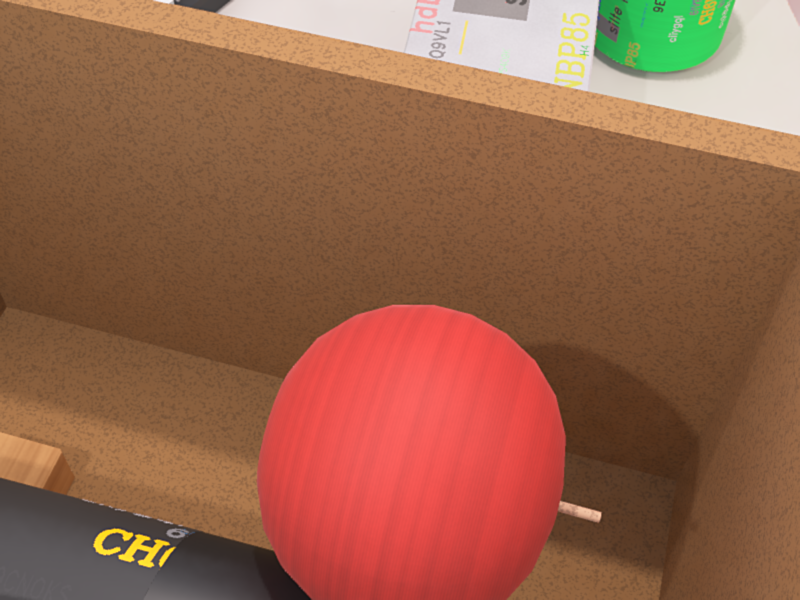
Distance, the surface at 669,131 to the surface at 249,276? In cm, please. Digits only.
16.0
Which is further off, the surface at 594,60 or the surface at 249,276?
surface at 594,60
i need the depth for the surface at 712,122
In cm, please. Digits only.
27.4
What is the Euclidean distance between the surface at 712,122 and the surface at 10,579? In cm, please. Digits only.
20.6
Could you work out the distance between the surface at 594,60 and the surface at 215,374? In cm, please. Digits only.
25.4
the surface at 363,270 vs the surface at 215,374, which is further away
surface at 215,374
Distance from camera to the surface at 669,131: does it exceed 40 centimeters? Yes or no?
no
